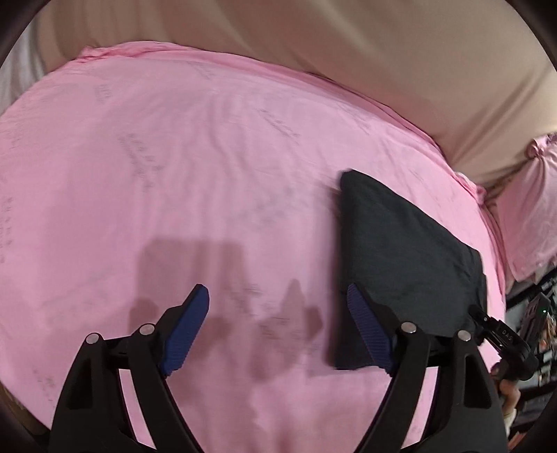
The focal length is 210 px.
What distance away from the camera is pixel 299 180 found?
0.834ft

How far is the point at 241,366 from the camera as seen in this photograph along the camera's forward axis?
138 mm

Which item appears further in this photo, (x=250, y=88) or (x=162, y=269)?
(x=250, y=88)

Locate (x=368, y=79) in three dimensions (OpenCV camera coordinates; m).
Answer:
(0.210, -0.339, 0.372)

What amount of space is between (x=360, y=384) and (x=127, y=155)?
0.352 metres

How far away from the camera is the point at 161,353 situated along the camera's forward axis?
60 millimetres

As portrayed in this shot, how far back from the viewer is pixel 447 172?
47.9cm

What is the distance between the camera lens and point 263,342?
15.3cm

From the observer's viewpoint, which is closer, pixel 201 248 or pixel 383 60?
pixel 201 248

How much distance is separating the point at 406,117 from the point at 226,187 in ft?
1.721

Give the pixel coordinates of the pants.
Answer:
(403, 254)

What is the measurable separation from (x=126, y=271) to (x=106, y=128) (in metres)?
0.217

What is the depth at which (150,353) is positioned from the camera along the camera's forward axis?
0.057m

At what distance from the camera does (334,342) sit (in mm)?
169

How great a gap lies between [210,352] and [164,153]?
21.1 cm

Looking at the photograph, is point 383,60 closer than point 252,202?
No

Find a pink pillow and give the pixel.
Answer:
(529, 209)

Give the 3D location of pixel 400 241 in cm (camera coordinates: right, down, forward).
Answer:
(15.5, 1.8, 23.7)

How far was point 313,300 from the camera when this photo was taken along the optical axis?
0.184m
